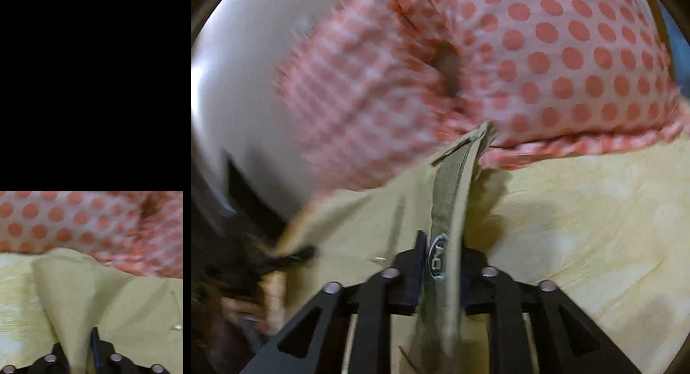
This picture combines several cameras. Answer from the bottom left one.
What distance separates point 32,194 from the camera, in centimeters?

I'd say 17.4 centimeters.

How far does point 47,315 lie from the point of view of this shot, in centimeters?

It's 16.4 centimeters away.

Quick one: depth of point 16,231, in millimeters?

About 197 millimeters.

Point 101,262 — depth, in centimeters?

I'd say 28.3 centimeters.

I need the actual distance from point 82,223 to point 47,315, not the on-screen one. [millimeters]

About 166 millimeters apart.

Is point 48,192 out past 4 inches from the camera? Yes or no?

Yes

